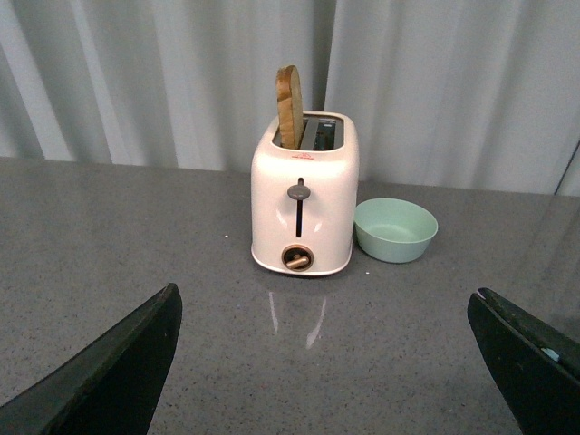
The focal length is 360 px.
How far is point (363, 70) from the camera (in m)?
0.621
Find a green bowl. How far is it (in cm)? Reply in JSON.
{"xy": [395, 228], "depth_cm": 57.6}
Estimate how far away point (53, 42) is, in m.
0.661
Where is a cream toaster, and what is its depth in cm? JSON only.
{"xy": [304, 186], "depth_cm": 37.7}
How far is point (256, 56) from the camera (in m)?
0.616
